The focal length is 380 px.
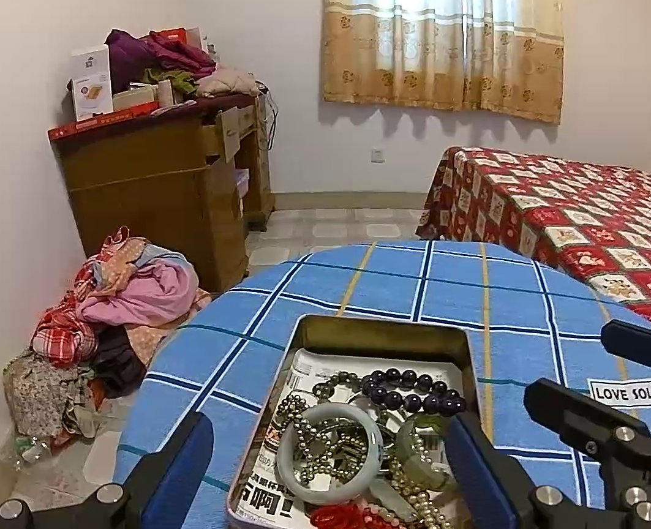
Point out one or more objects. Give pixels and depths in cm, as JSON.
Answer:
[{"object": "blue table", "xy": [526, 294], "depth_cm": 41.4}, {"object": "tangled jewelry", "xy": [361, 447], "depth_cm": 22.8}, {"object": "tin", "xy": [385, 334], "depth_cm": 32.5}]

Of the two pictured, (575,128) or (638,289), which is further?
(575,128)

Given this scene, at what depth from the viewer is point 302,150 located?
226.6 cm

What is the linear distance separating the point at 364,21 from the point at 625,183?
1562mm

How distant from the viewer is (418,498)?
199 millimetres

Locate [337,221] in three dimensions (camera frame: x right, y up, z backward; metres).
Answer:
(0.072, 0.254, -2.235)

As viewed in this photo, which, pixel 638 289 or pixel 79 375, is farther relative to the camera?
pixel 79 375

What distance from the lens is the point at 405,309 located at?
40.3 cm

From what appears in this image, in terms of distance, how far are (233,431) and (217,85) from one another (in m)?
1.503

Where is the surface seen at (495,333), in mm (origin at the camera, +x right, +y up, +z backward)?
(178, -68, -361)

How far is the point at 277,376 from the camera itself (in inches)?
10.33

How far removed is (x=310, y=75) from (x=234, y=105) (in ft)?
2.825

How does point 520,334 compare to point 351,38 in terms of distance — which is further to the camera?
point 351,38

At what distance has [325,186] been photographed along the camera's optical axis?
237.8cm

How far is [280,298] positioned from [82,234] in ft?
3.976

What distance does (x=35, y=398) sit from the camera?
77.3 centimetres

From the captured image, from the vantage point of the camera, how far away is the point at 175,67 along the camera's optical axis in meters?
1.307

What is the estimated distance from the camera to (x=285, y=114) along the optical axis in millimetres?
2146
